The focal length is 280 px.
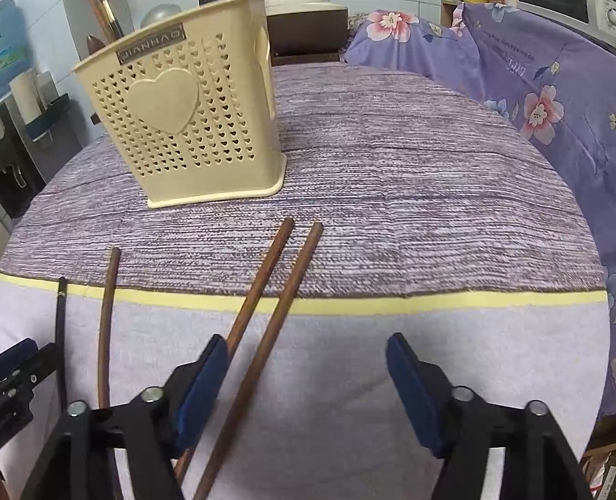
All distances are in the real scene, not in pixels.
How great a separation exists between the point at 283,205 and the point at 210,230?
0.192 ft

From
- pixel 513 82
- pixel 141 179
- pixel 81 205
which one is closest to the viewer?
pixel 141 179

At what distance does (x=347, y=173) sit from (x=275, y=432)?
7.81 inches

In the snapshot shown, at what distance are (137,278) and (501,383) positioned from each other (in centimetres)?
24.7

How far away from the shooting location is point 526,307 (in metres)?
0.14

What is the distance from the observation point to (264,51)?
0.511 ft

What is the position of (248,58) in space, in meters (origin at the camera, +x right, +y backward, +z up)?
(-0.035, -0.139, 0.115)

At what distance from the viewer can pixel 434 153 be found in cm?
24.4

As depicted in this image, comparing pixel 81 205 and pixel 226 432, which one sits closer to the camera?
pixel 226 432

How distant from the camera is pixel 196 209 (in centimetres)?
22.5

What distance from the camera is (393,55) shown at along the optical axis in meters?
0.56

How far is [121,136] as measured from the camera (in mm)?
175

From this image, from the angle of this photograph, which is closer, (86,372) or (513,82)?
(86,372)

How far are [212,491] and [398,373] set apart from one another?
10.8cm

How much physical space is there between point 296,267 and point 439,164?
16.6 centimetres

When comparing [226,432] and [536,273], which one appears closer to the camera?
[226,432]

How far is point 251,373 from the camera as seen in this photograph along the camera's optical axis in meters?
0.14

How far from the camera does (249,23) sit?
0.12 metres

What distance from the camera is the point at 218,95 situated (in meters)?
0.16

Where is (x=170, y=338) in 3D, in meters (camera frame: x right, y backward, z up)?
(-0.084, -0.152, -0.053)

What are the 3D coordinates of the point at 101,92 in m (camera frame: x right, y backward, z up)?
(-0.147, -0.139, 0.116)

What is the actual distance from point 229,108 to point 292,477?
21.2cm

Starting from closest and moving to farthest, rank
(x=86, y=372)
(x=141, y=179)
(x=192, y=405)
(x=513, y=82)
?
(x=192, y=405) → (x=86, y=372) → (x=141, y=179) → (x=513, y=82)
